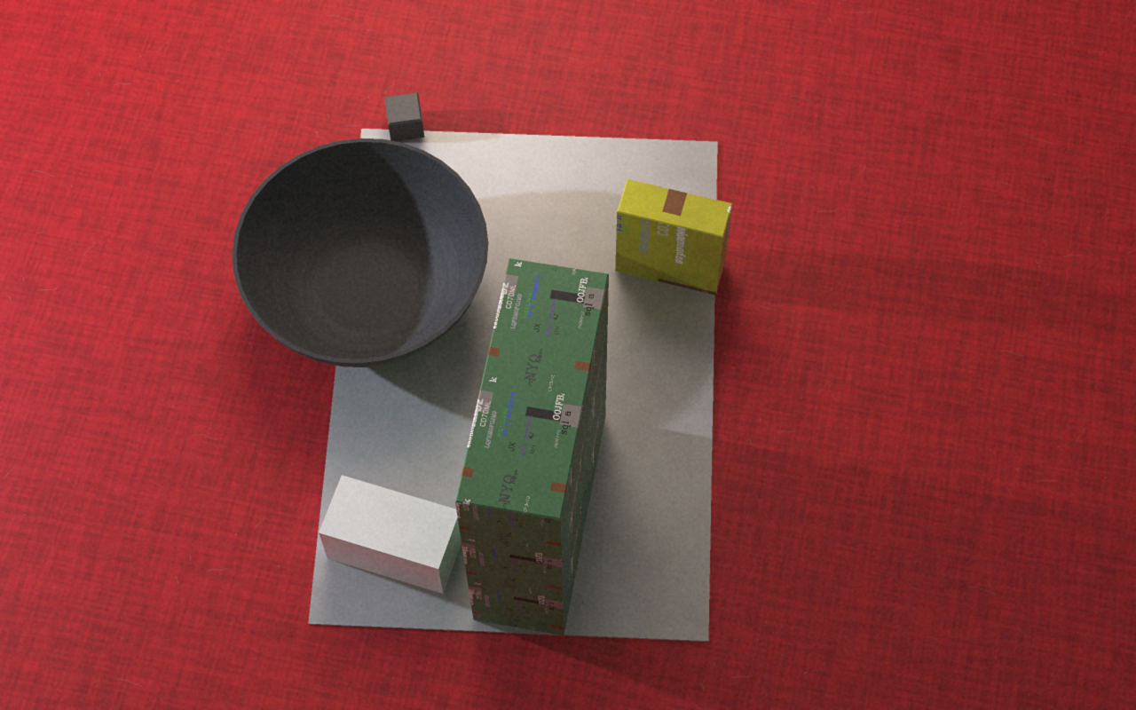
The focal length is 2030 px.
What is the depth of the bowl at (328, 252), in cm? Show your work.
Physical size ≈ 17.6 cm
Edge pixels: (232, 252), (487, 252)
Size in pixels = 487 − 232 = 255 px
Depth = focal length × physical size / size in pixels = 2030 × 17.6 / 255 = 140.1 cm
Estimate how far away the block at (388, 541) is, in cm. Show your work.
Physical size ≈ 5.8 cm
Edge pixels: (379, 573), (403, 493)
Size in pixels = √((403 − 379)² + (573 − 493)²) = 84 px
Depth = focal length × physical size / size in pixels = 2030 × 5.8 / 84 = 140.2 cm
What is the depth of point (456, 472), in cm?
139.5
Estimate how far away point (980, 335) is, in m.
1.439
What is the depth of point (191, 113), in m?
1.525
